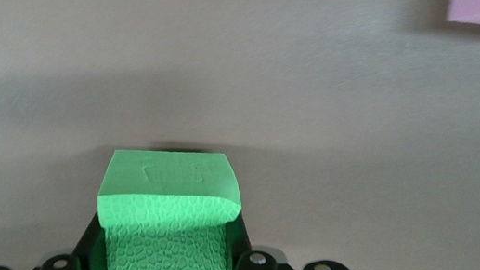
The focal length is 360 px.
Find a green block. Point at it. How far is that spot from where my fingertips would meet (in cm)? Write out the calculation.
Where the fingertips would meet: at (167, 227), depth ≈ 16.4 cm
Green block: at (167, 204), depth ≈ 13.7 cm
Ahead = object depth − fingertip depth = 13.7 − 16.4 = -2.7 cm
Right of the fingertips ≈ 0.2 cm
Down from the fingertips ≈ -1.9 cm
Total distance = √(ahead² + right² + down²) = √((-2.7)² + 0.2² + (-1.9)²) = 3.3 cm
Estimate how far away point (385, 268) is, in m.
0.223
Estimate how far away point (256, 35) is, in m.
0.215
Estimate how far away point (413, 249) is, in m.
0.221
